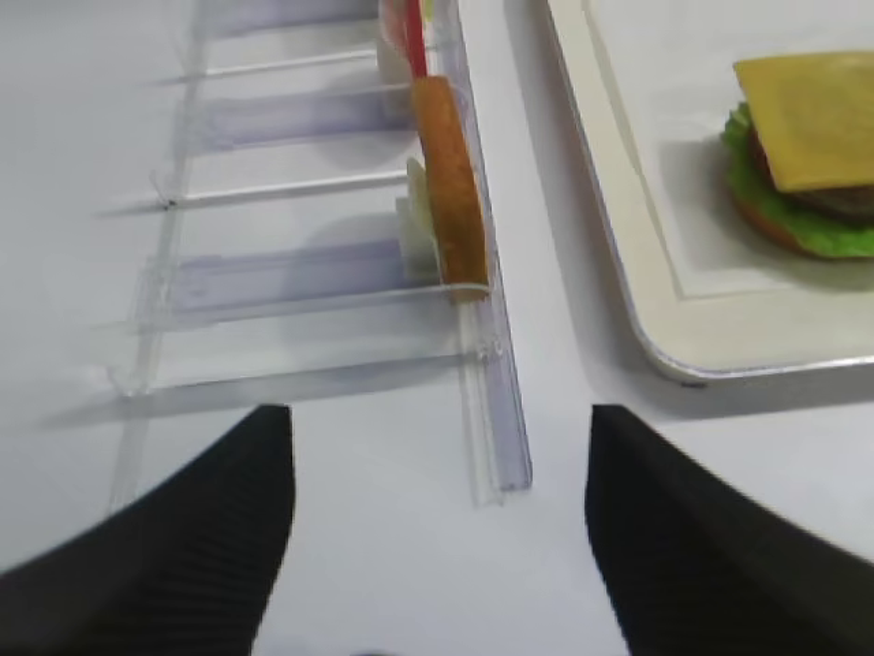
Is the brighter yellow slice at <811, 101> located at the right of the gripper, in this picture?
Yes.
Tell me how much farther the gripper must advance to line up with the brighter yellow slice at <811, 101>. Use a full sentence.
Along where the gripper points, the separation between its tips and the brighter yellow slice at <811, 101> is 22.6 centimetres.
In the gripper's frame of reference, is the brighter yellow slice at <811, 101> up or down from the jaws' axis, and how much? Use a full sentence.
For the arm to point straight at the brighter yellow slice at <811, 101>, its up/down shift in the end effector's frame is 4.0 centimetres up.
